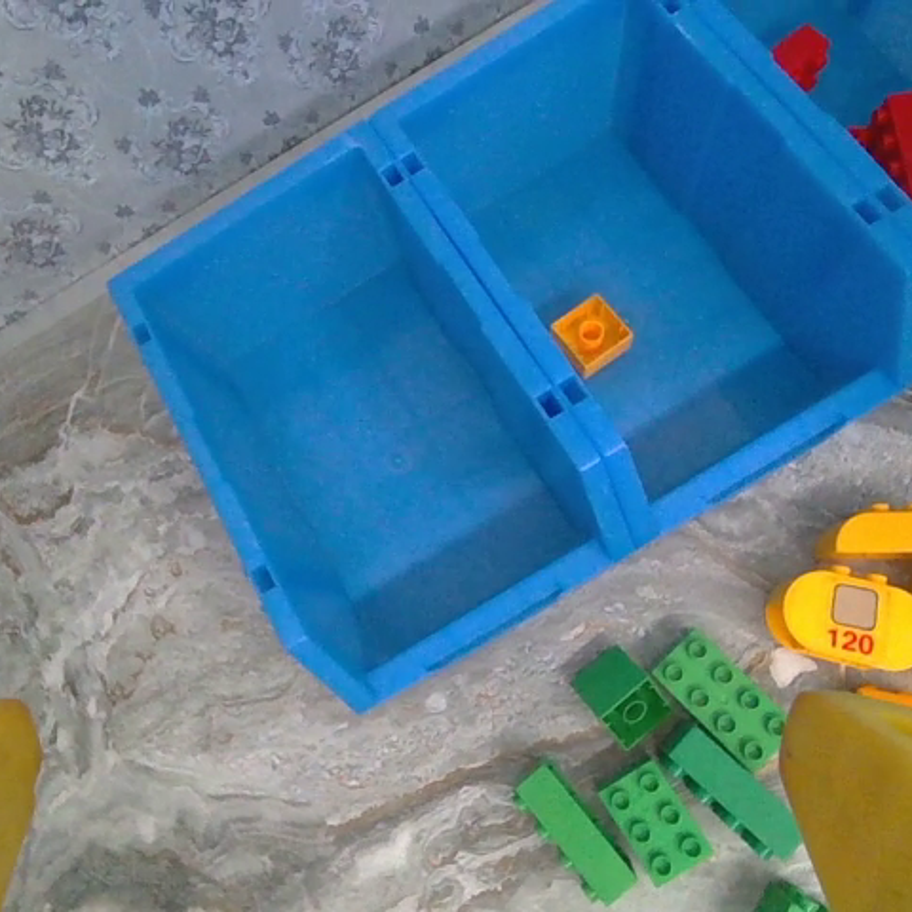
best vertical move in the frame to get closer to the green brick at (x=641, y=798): down
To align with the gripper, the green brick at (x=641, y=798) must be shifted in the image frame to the left.
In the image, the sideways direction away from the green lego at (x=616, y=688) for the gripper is left.
